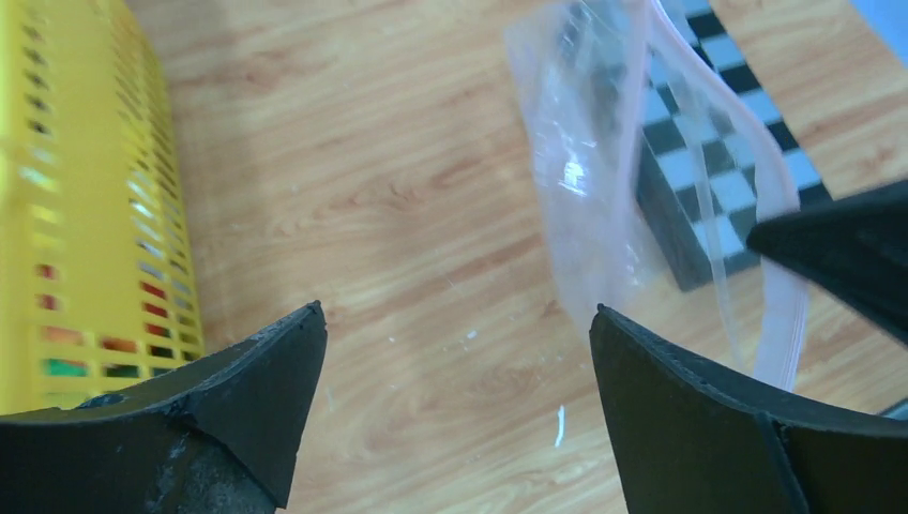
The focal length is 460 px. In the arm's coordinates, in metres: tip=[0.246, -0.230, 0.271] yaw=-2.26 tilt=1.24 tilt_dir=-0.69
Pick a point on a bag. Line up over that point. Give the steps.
Bag: pixel (660, 166)
Spot straight below the gripper: (452, 386)
Error right in the image ≈ 0.189 m
Error up in the image ≈ 0.196 m
Image right, in the arm's axes = (cos(yaw), sin(yaw)) = (cos(-2.26), sin(-2.26)) = (-0.636, -0.772)
Image up, in the arm's axes = (-sin(yaw), cos(yaw)) = (0.772, -0.636)
Move = error right · image right + error up · image up = 0.189 · (-0.636, -0.772) + 0.196 · (0.772, -0.636) = (0.031, -0.271) m
New position = tip + move = (0.246, -0.230) + (0.031, -0.271) = (0.277, -0.501) m
Length of the move = √(0.031² + (-0.271)²) = 0.273 m
Lined up to begin with (within 0.02 m)? 0.273 ≥ 0.02, so no
